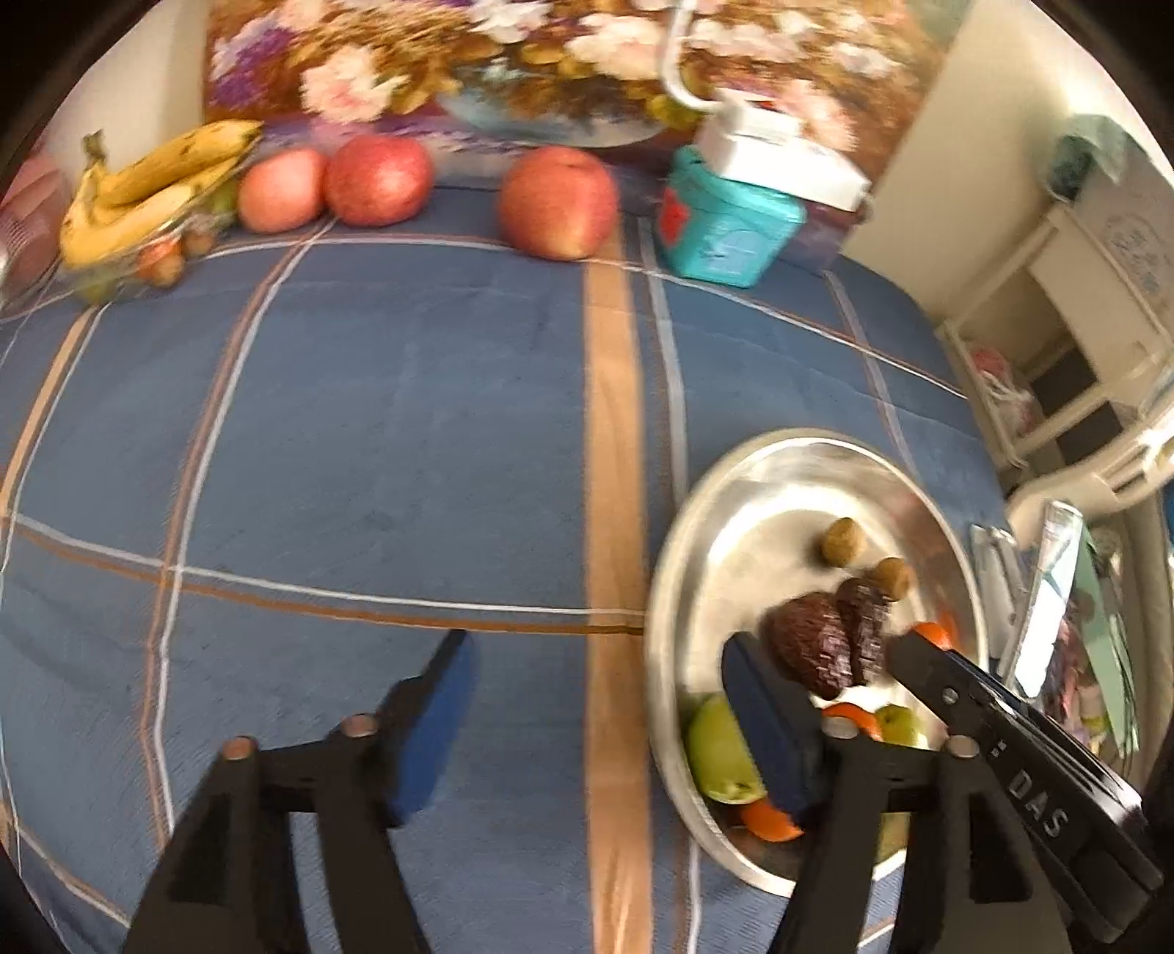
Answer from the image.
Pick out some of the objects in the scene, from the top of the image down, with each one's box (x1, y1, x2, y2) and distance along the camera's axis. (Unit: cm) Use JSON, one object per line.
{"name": "red apple", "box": [325, 134, 434, 227], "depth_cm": 19.6}
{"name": "teal plastic container", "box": [656, 146, 806, 288], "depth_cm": 23.7}
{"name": "red apple", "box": [498, 146, 619, 261], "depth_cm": 21.0}
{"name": "silver metal tray", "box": [646, 429, 987, 897], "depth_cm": 20.6}
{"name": "brown nut", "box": [820, 517, 866, 567], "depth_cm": 20.7}
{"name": "brown nut", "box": [869, 557, 916, 601], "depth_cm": 20.6}
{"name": "dark brown dried date", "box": [835, 578, 888, 685], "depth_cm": 18.0}
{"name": "dark brown dried date", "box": [761, 591, 852, 700], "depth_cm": 17.4}
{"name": "green apple", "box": [686, 693, 766, 804], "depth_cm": 13.2}
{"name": "green apple", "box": [875, 704, 919, 747], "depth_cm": 16.0}
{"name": "small orange fruit", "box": [740, 798, 803, 842], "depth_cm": 13.5}

